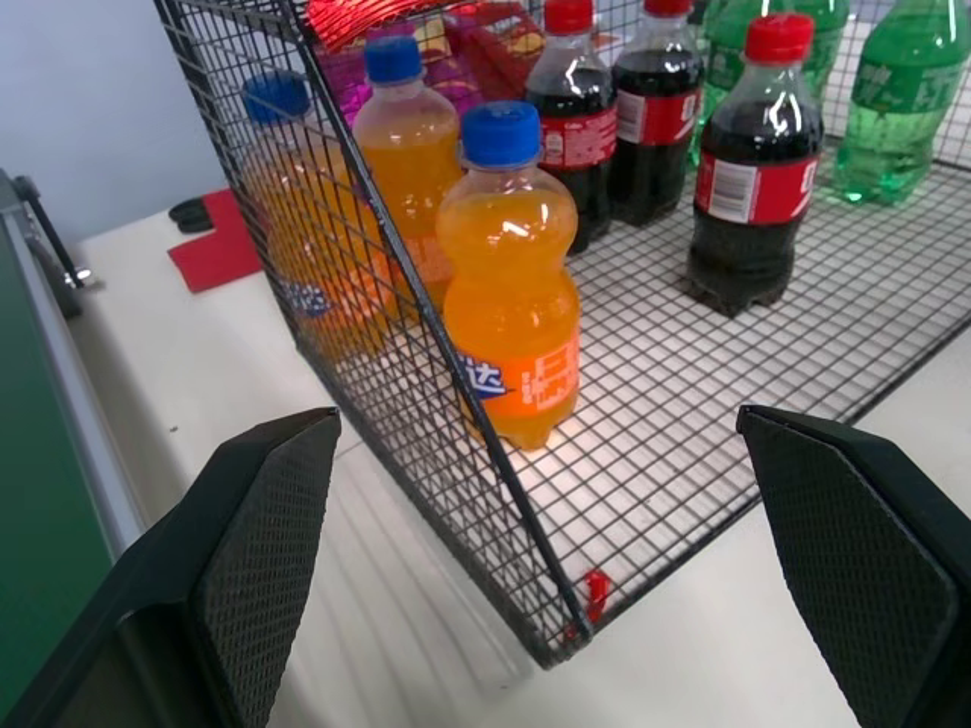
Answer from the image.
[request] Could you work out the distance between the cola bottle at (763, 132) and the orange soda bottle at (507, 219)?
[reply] 15.7 centimeters
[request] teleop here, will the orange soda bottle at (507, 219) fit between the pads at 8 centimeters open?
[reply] Yes
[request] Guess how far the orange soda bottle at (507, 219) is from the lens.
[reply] 22.8 centimeters
